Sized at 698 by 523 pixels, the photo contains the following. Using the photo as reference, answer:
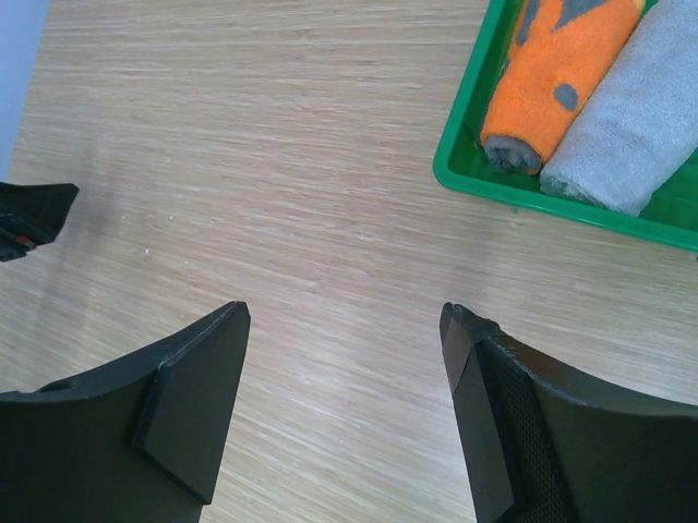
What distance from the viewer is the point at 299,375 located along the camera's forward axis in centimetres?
41.2

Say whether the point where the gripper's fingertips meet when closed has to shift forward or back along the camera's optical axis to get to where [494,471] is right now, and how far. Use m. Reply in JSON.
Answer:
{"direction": "back", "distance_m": 0.051}

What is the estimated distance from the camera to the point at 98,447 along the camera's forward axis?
6.3 cm

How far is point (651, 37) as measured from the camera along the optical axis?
0.272 metres

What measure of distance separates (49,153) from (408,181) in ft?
1.785

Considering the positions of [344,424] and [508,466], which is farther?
[344,424]

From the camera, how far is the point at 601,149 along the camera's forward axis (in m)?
0.273

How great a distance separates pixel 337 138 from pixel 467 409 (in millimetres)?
346

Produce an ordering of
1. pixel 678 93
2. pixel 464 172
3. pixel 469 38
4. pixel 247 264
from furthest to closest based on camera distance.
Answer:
pixel 247 264 → pixel 469 38 → pixel 464 172 → pixel 678 93

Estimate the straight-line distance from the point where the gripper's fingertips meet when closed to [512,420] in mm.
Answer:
73

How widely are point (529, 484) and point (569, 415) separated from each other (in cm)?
2.3

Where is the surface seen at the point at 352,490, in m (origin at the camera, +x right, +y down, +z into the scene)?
(0.002, 0.205, 0.379)

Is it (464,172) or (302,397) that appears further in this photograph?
(302,397)

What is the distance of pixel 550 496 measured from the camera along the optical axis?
72mm

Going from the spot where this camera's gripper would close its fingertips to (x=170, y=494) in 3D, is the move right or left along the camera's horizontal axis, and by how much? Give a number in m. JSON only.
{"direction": "left", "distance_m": 0.035}

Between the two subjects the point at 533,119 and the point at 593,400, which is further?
the point at 533,119

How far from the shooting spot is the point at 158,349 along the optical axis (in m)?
0.098

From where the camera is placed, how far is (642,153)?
0.875ft

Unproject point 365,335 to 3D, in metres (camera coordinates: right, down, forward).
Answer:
(0.014, 0.067, 0.389)

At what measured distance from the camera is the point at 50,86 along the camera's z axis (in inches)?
24.75

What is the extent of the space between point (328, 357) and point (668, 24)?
1.159 ft

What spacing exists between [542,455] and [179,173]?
1.671ft

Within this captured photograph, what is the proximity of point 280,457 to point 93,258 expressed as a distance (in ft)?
1.172

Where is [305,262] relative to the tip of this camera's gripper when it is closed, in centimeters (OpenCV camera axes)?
(-4.1, -1.7, 27.3)

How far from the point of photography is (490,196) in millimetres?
299

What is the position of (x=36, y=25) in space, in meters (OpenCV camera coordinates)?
(-0.496, -0.372, 0.669)

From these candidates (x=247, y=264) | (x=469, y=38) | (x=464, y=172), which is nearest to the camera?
(x=464, y=172)
